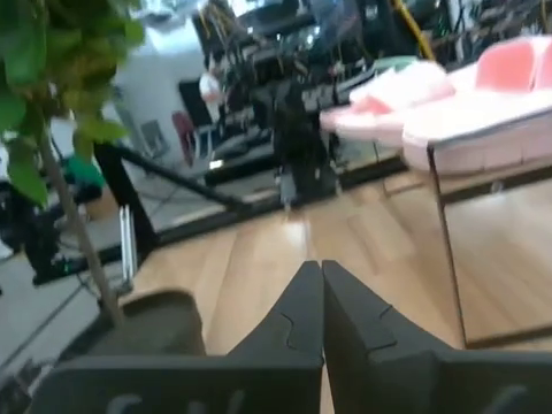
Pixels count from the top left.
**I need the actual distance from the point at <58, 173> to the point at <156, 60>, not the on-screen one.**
238.9 inches

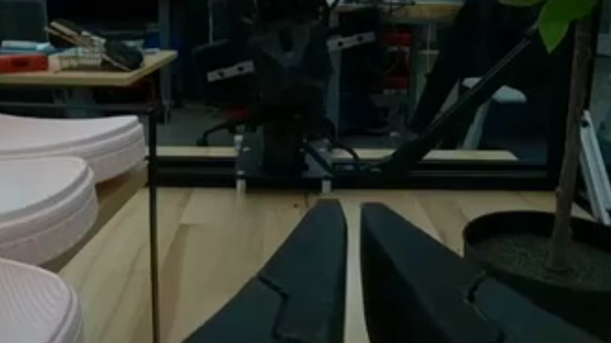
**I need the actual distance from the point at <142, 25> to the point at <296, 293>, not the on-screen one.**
181.9 inches

